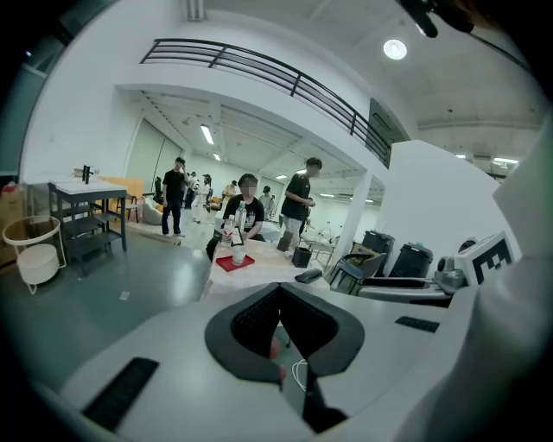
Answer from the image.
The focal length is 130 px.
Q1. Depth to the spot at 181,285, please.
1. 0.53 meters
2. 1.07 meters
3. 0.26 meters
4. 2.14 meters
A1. 2

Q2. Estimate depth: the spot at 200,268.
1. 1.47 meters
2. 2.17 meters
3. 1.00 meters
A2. 1

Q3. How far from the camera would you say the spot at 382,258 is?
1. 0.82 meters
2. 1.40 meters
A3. 2

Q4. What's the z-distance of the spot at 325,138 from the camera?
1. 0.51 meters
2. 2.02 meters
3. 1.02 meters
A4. 2

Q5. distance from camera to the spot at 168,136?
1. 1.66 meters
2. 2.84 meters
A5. 2

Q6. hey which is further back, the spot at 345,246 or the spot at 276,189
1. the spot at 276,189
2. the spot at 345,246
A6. 1

